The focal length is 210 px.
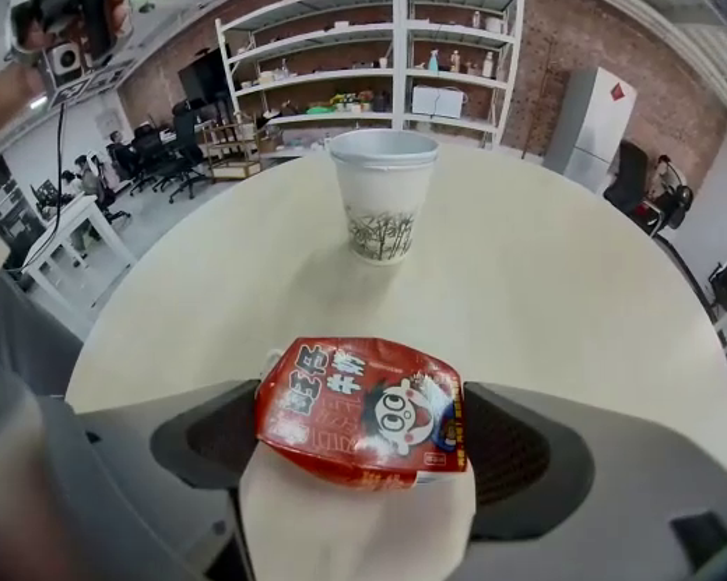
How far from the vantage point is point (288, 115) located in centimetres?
193.8

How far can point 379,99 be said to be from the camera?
1689 millimetres

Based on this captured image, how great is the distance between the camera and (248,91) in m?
1.69

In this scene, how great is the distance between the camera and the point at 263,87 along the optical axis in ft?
5.35

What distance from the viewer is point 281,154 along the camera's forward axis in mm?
2341

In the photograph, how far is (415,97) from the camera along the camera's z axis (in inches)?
59.89

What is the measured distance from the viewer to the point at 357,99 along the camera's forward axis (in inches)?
69.66
